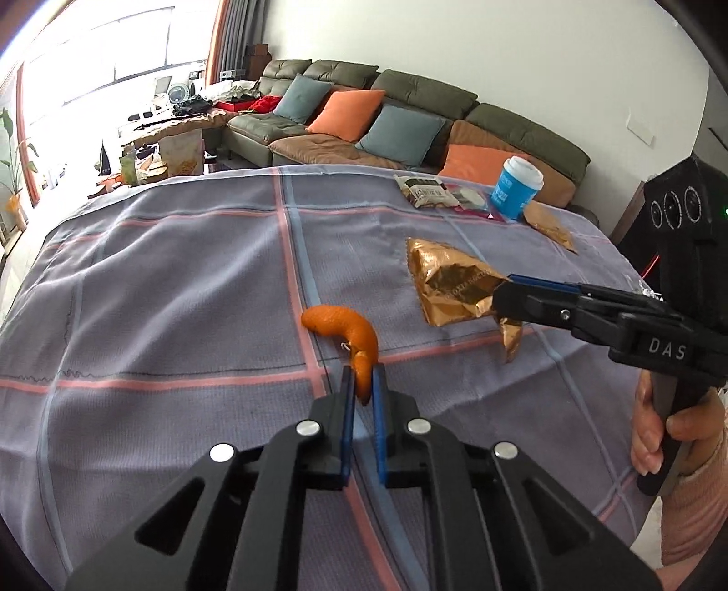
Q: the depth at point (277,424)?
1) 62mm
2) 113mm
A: 2
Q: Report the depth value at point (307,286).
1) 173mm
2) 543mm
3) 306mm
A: 1
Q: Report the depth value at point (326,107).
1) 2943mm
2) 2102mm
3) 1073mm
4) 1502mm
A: 4
